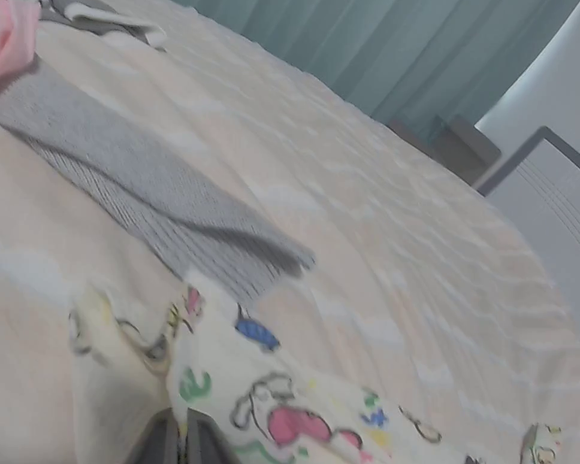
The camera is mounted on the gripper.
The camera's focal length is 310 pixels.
the point at (401,85) depth estimate	1.32 metres.
camera depth of the point at (384,284)	0.25 metres.
depth reading for the point at (404,283)	0.28 metres.
the point at (59,53) distance from viewpoint	0.20 metres.
